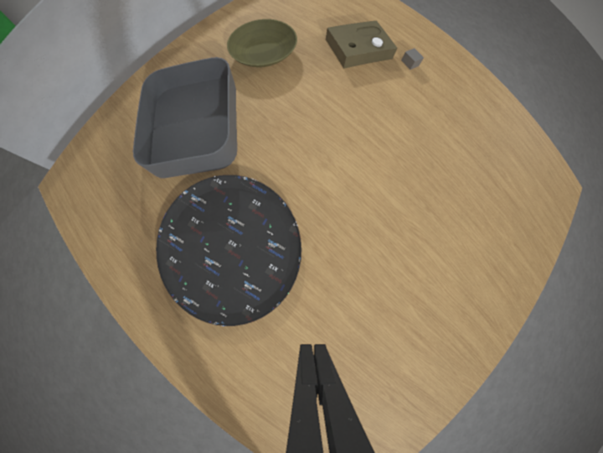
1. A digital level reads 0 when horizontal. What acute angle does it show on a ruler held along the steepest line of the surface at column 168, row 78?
~90 deg
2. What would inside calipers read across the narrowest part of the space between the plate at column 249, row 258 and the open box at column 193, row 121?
~0.7 inches
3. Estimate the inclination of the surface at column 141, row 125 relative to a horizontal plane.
~90 deg
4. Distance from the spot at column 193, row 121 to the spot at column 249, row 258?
~11.7 inches
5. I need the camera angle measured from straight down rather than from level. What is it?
~8 deg
